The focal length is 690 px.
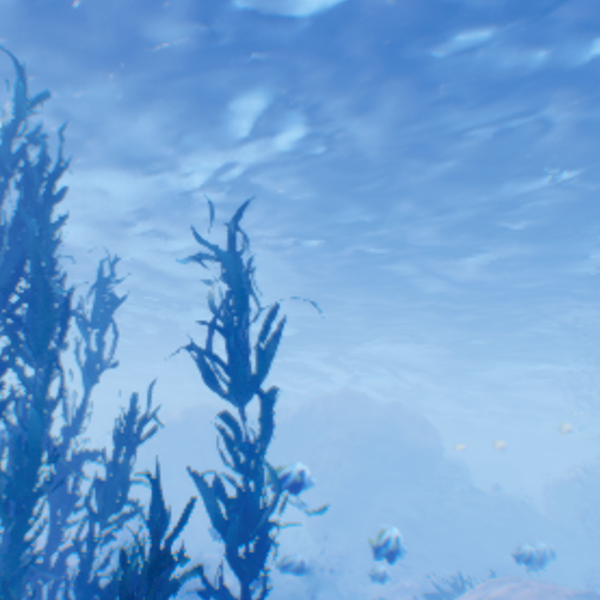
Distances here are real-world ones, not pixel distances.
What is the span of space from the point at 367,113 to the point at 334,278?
11.8 meters

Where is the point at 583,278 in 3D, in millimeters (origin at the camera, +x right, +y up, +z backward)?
(9223, 779, -25134)

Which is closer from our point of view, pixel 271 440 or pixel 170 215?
pixel 170 215

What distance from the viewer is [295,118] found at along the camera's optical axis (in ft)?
51.3

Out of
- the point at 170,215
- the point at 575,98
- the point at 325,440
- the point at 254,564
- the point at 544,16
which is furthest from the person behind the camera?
the point at 325,440

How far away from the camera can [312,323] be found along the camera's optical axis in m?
33.8

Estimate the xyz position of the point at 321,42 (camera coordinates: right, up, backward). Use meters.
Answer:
(0.32, 4.81, -13.02)

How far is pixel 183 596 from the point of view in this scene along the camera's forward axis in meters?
23.6

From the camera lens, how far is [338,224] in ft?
70.7

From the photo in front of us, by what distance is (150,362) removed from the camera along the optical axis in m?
48.0

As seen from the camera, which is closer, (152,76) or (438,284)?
(152,76)

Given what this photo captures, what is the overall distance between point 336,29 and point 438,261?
12.7 meters

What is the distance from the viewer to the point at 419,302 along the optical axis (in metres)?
29.1

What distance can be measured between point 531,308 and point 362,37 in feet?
60.8

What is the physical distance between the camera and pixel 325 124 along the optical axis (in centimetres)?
1589

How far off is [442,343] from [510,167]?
18.9 metres

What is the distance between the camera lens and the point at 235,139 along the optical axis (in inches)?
657

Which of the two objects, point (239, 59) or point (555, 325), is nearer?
point (239, 59)

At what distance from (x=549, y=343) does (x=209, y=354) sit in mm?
29464

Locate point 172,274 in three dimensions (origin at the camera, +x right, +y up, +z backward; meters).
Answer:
(-5.27, 1.08, -27.47)

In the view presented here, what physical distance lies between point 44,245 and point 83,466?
1184 inches

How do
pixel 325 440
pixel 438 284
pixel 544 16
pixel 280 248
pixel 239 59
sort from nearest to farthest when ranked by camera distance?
pixel 544 16
pixel 239 59
pixel 280 248
pixel 438 284
pixel 325 440

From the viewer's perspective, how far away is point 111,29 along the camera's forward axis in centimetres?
1267
